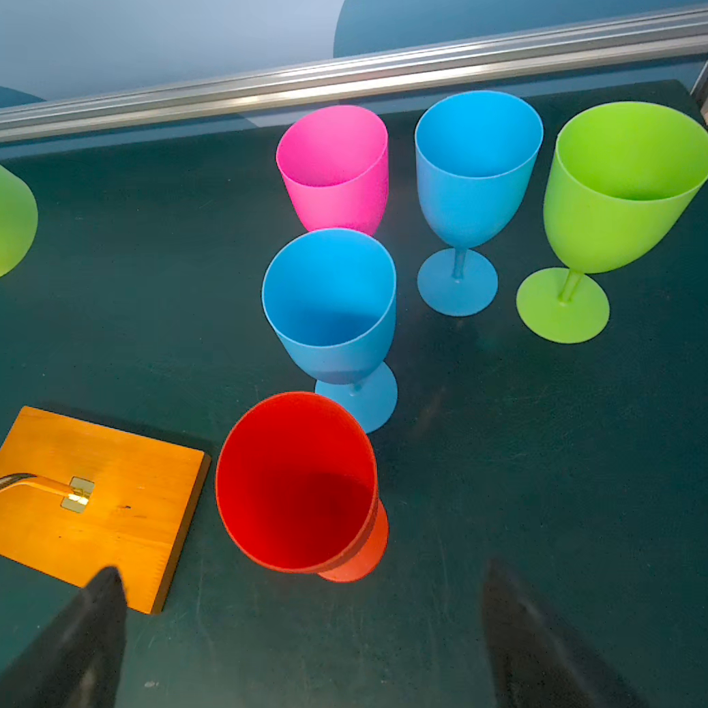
which direction should the robot hand go, and how much, to face the blue goblet at column 482, row 129 straight on -> Right: 14.8 centimetres, up: 5.4 centimetres
How far ahead along the tool axis is the blue goblet at column 482, row 129 from the TCP? -> Roughly 31.3 centimetres
